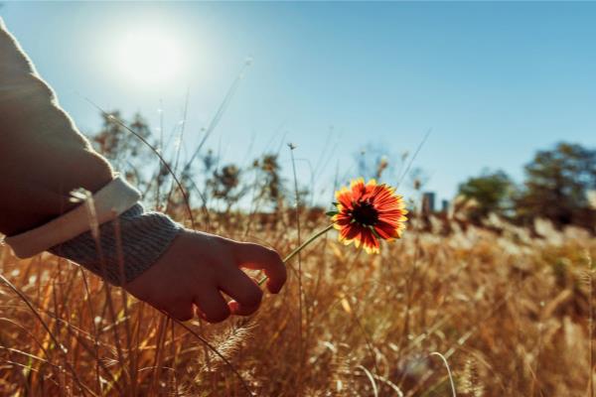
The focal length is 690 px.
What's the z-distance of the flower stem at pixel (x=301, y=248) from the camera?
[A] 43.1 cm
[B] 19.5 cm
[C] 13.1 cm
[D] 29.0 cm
[A]
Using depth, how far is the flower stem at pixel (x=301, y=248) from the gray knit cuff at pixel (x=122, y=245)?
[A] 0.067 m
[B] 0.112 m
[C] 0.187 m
[B]
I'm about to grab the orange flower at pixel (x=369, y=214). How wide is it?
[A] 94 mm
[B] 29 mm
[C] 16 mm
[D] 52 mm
[D]
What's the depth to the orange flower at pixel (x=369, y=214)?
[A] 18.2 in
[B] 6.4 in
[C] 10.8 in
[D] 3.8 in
[A]
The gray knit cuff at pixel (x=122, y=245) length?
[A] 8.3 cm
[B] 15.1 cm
[A]
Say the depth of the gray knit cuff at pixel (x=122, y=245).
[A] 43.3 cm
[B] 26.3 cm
[A]
